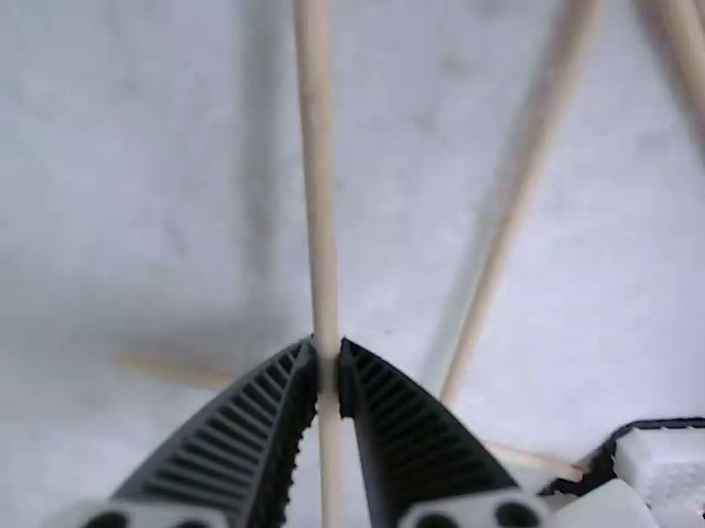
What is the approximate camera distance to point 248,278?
159 mm

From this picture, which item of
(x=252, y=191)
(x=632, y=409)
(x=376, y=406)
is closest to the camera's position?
(x=376, y=406)

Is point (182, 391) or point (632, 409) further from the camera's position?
point (632, 409)

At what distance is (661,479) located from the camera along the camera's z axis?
23.0cm

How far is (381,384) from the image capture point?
11.6 centimetres

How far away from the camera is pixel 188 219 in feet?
0.471

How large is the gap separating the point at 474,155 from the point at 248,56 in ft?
0.228

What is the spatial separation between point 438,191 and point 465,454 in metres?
0.085

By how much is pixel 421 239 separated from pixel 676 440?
17.3 cm

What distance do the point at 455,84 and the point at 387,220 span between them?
44mm

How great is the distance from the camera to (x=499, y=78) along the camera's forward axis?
0.136 m

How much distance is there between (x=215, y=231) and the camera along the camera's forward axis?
0.147 metres

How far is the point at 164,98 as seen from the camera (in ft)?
0.404

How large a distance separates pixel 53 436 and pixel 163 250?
0.094m

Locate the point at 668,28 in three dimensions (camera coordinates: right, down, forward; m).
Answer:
(0.086, -0.065, 0.135)

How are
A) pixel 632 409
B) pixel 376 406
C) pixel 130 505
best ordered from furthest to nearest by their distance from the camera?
pixel 632 409
pixel 376 406
pixel 130 505

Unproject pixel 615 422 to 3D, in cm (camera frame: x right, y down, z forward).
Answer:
(12.7, 7.6, 24.2)

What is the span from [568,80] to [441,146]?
39 millimetres

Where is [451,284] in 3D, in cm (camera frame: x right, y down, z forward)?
(3.5, 0.7, 17.6)

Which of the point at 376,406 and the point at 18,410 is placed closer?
the point at 376,406

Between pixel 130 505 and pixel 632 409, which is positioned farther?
pixel 632 409

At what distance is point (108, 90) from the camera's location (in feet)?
0.393

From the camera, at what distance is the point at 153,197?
13.8 cm
